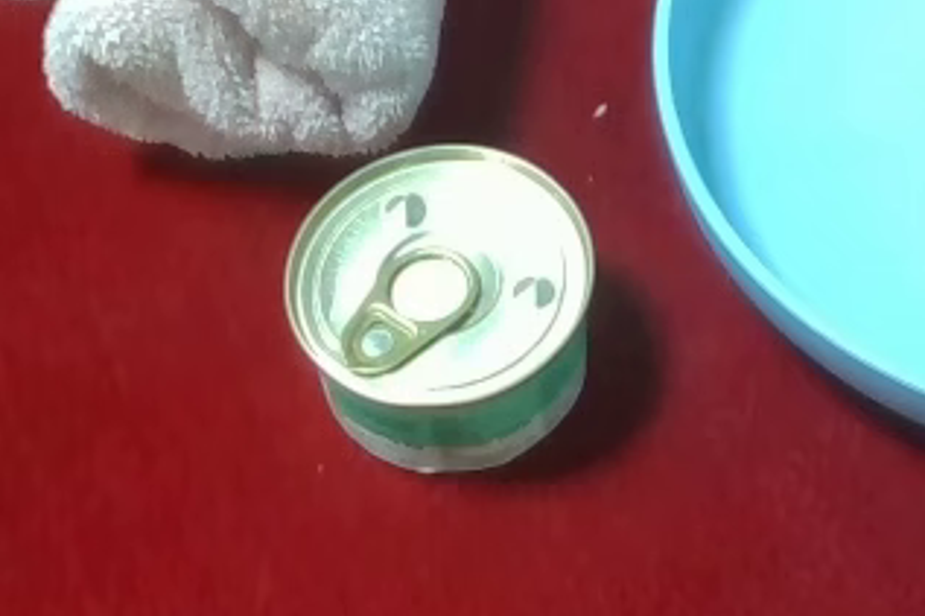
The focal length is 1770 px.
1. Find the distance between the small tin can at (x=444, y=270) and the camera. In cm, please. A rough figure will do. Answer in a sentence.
The estimated depth of the small tin can at (x=444, y=270) from the camera is 39 centimetres.
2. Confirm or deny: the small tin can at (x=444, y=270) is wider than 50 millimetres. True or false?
true
